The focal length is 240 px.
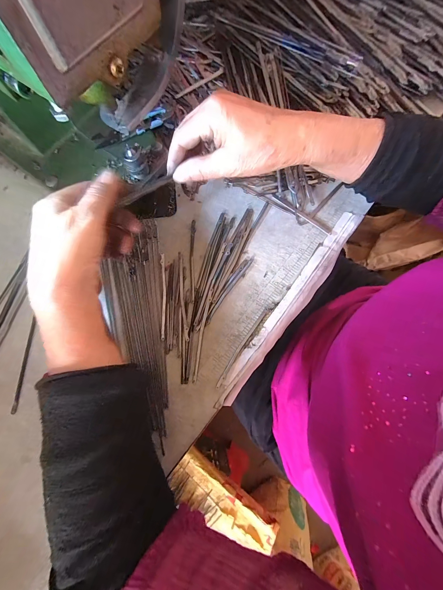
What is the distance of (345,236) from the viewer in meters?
0.277

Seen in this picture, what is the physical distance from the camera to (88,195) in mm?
195

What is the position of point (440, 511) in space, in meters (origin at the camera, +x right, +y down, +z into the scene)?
(0.111, 0.110, 0.122)

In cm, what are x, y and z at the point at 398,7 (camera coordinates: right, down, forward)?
(22.9, -37.3, 31.1)

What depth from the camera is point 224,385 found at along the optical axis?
0.798ft

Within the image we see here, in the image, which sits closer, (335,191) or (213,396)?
(213,396)

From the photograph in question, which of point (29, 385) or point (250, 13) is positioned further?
point (250, 13)

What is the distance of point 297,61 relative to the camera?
28.0 cm

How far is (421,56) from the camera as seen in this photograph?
29.6cm

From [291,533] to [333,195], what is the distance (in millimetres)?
849

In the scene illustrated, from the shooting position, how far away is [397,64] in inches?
11.57

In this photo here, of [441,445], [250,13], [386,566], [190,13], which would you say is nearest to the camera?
[386,566]

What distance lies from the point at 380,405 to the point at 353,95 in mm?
337

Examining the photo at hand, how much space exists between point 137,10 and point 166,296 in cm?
20.3

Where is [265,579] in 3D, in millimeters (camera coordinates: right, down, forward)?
(24, 152, 128)

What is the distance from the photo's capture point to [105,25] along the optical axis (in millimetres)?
127

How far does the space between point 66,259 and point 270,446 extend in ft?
1.219

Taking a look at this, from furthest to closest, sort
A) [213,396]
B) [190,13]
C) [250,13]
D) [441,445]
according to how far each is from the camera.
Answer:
[190,13]
[250,13]
[213,396]
[441,445]

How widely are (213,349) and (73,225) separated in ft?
0.542

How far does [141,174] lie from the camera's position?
10.08 inches

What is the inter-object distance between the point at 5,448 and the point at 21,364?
3.09 inches

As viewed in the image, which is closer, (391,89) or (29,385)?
(29,385)

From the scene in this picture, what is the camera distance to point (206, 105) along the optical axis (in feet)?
0.621
